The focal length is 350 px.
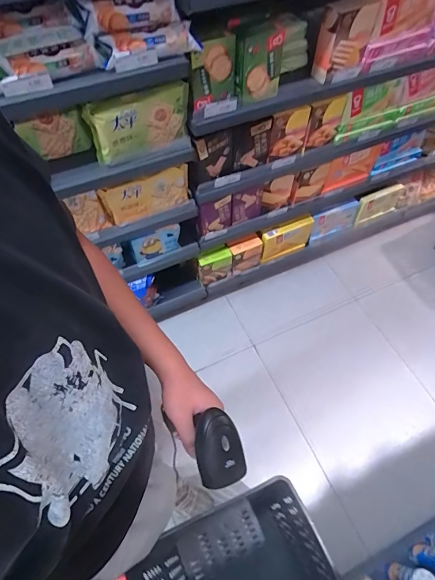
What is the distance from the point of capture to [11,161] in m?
0.278

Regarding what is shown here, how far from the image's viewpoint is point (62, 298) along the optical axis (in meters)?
0.291

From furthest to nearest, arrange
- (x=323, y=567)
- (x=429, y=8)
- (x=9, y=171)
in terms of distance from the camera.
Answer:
(x=429, y=8)
(x=323, y=567)
(x=9, y=171)

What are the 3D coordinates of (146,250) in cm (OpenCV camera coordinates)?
(-26.8, -14.8, 133.7)

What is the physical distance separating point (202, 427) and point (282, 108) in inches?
38.19

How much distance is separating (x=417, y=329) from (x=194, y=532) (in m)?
1.325

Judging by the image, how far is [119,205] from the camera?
3.641 ft

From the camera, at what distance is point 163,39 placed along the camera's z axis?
779 millimetres

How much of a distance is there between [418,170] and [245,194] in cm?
95.4

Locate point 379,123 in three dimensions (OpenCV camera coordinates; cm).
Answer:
(59.8, -61.5, 130.3)

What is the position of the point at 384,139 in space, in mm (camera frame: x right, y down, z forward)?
(664, -599, 1402)

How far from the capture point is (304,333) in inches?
67.11

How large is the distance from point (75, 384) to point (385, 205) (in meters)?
1.788

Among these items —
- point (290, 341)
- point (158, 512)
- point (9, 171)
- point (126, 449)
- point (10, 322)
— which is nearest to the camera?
point (10, 322)

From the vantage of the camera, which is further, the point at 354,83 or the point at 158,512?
the point at 354,83

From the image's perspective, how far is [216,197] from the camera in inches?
49.57

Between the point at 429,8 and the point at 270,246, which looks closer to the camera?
the point at 429,8

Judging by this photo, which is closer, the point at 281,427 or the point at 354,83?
the point at 354,83

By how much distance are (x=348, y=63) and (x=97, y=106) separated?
0.729 m

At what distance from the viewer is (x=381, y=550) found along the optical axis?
1.195m

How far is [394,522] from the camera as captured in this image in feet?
4.168

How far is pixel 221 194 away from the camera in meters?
1.258

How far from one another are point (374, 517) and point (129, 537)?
1.131 m
